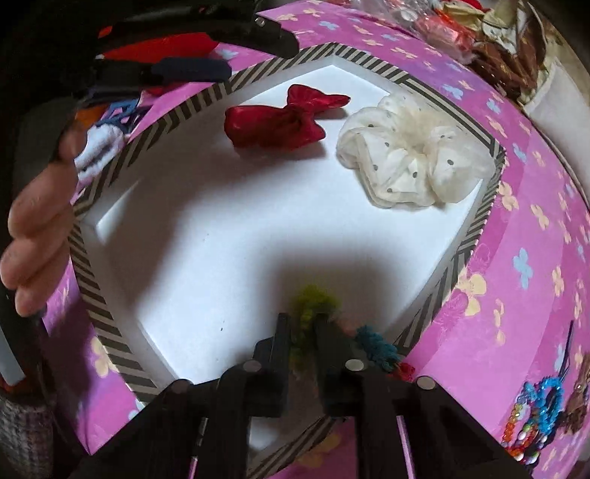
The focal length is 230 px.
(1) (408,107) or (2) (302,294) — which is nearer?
(2) (302,294)

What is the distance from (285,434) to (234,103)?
0.267 meters

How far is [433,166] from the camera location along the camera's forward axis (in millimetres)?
127

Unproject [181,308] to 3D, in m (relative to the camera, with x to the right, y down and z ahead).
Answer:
(-0.071, 0.042, 0.127)

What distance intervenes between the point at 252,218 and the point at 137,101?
220mm

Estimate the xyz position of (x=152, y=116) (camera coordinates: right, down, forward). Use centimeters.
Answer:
(-16.2, -14.7, 20.2)

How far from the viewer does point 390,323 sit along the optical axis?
12.3 cm

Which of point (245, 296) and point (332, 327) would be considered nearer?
point (332, 327)

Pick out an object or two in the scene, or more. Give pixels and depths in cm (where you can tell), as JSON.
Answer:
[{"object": "fuzzy green hair tie", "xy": [313, 300]}, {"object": "striped box", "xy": [478, 228], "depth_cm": 11.2}]

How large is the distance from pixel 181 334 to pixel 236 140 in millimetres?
136

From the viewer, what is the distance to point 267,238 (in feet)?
0.468

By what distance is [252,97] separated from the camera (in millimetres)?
198

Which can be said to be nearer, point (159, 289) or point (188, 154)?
point (159, 289)

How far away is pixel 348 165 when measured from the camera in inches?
6.32

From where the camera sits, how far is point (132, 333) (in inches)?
4.38

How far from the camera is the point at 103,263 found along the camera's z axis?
0.440ft

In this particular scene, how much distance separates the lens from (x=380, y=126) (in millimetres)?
148

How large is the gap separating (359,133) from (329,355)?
0.434 ft
